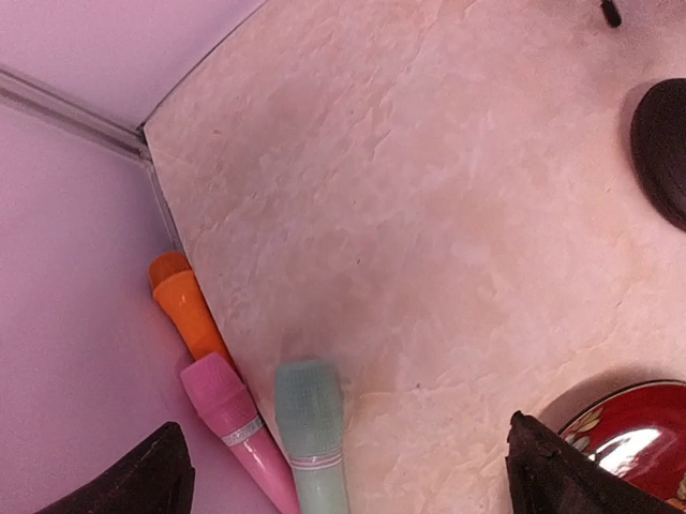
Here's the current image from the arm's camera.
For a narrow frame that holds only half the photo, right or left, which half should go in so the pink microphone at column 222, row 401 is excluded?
right

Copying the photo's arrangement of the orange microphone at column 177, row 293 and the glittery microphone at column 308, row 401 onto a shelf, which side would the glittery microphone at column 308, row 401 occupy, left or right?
right

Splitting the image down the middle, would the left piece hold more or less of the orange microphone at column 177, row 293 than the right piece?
more

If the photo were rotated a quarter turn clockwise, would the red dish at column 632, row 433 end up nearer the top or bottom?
bottom

